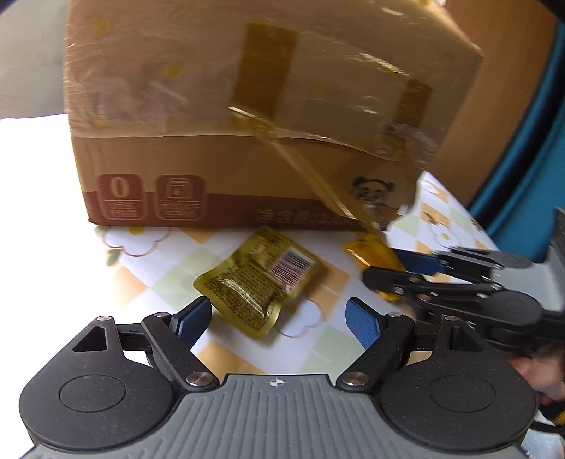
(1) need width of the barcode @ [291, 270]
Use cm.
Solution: 2.3
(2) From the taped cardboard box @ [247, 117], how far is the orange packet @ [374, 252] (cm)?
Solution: 15.6
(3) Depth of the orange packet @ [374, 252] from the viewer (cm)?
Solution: 22.4
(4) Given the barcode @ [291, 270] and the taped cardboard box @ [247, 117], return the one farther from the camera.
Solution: barcode
